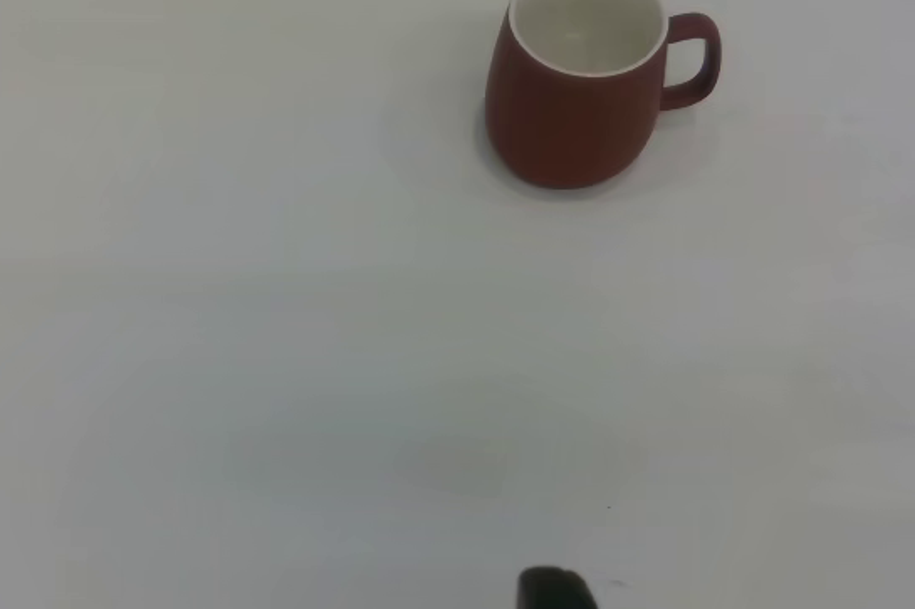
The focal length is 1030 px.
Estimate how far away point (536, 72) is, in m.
0.50
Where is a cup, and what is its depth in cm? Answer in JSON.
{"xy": [576, 91], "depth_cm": 49.9}
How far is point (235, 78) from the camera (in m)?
0.61
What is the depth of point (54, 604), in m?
0.47
